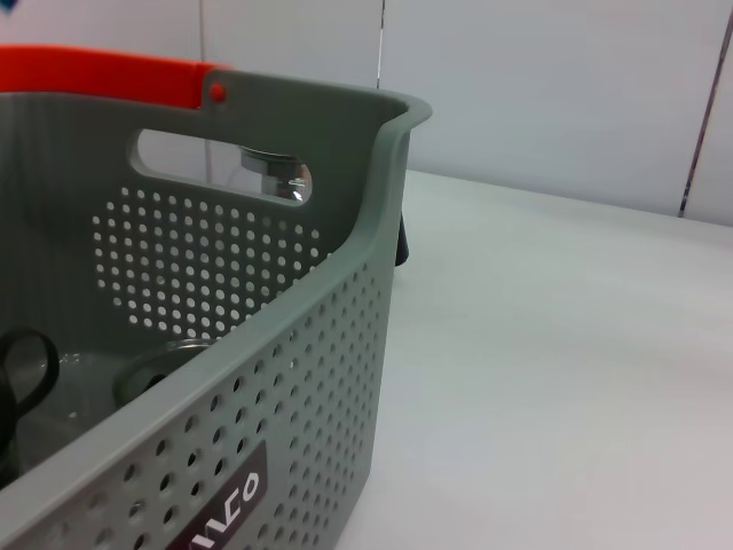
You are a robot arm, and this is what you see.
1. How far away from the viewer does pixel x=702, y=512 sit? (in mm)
about 359 millimeters
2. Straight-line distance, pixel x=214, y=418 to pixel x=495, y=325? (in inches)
about 14.9 inches
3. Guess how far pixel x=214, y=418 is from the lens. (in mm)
about 182 millimeters
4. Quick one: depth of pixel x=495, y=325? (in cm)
about 53.3 centimeters
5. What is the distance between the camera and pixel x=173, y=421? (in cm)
about 16.5 centimeters
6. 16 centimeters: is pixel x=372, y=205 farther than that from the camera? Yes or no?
yes
